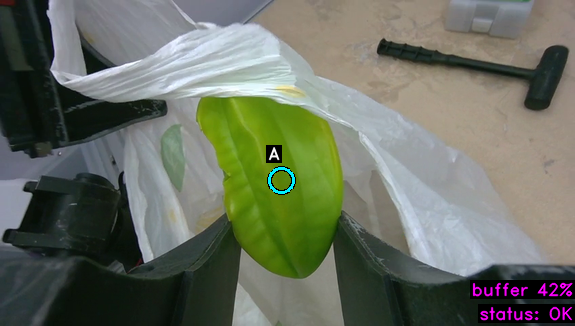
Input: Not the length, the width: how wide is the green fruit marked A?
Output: 5.0 centimetres
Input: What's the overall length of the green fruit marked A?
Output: 7.5 centimetres
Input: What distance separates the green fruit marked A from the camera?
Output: 11.3 centimetres
